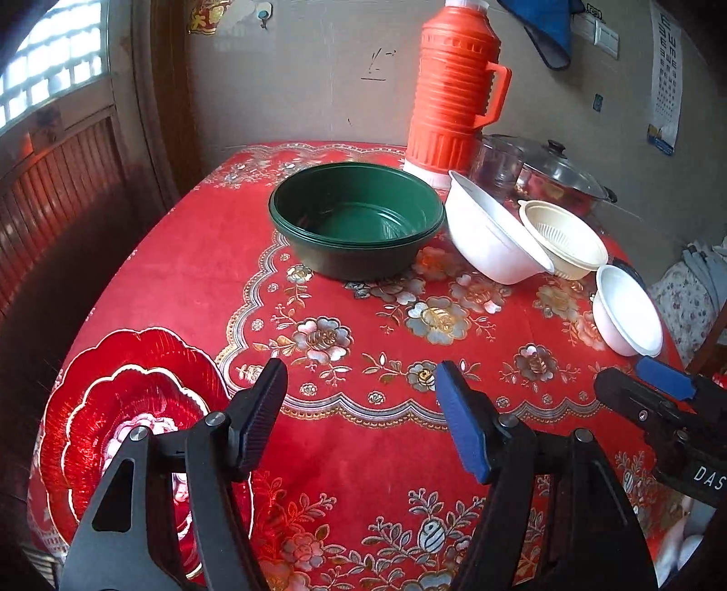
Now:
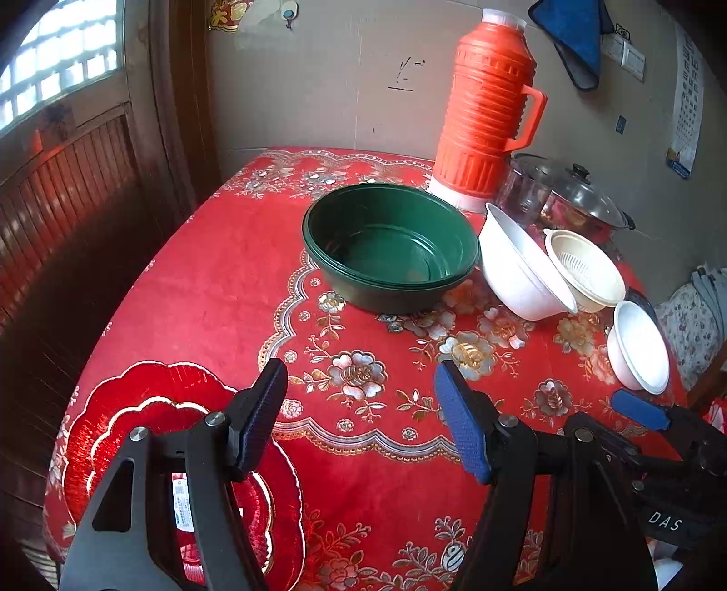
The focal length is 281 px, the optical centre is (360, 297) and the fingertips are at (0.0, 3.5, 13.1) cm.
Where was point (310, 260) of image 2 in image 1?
[280, 238]
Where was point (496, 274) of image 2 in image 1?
[465, 240]
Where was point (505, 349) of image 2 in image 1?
[479, 313]
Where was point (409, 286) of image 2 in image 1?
[372, 245]
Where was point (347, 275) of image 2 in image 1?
[312, 240]
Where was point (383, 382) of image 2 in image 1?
[349, 346]
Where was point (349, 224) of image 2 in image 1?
[319, 203]
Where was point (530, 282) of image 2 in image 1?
[502, 243]
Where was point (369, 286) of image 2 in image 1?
[333, 250]
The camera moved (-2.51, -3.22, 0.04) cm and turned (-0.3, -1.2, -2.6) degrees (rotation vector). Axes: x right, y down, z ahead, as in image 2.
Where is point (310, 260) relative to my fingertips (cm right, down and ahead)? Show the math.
In image 1: (280, 238)
Lens distortion: too large to triangulate
Depth ≈ 31.5 cm
Right of the camera = (x - centre x) × depth / focal length = (310 - 360) × 31.5 / 281 = -5.6 cm
Down from the camera = (y - centre y) × depth / focal length = (260 - 297) × 31.5 / 281 = -4.1 cm
Offset = (right, down, depth) - fingertips = (-5.6, -4.1, 31.5) - (0.0, 3.5, 13.1) = (-5.6, -7.6, 18.4) cm
Between the fingers? no
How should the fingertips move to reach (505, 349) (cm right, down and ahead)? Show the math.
In image 1: (479, 313)
Lens distortion: too large to triangulate
Depth ≈ 25.0 cm
Right of the camera ≈ 14.5 cm
Down from the camera ≈ 5.2 cm
Offset = (right, down, depth) - fingertips = (14.5, 5.2, 25.0) - (0.0, 3.5, 13.1) = (14.5, 1.7, 11.9) cm
Between the fingers? no
